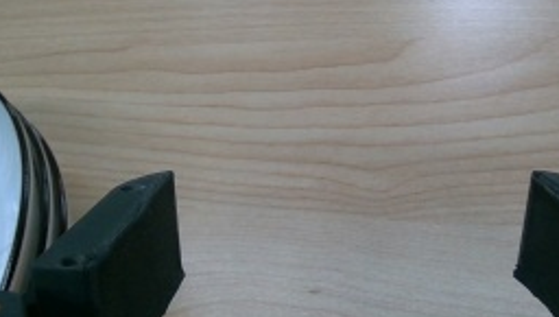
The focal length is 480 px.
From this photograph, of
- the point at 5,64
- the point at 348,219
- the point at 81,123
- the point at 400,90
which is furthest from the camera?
the point at 5,64

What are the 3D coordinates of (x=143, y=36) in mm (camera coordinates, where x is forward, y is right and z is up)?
(237, -66, 59)

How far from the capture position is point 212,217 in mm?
165

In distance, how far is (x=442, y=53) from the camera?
0.614 feet

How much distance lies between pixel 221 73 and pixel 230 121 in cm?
2.9

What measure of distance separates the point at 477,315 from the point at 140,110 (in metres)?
0.15

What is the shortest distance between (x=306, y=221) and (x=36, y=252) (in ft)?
0.25

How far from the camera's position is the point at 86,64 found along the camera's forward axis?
0.766ft

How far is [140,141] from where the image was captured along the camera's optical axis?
195mm

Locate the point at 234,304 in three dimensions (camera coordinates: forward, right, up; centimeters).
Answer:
(14.4, -1.3, -4.4)

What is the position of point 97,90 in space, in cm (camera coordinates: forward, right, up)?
(22.0, -8.2, 3.0)

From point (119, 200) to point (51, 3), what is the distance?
23.4 centimetres

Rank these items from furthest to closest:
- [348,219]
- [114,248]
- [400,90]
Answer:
[400,90], [348,219], [114,248]

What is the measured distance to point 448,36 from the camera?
7.55 inches

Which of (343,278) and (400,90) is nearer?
(343,278)

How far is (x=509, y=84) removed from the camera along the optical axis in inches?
6.70

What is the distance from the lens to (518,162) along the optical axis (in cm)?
15.1

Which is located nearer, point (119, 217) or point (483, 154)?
point (119, 217)

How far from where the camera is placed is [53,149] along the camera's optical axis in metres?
0.20

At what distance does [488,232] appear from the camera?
139mm

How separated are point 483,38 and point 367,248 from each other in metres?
0.10

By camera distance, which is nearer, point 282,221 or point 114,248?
point 114,248
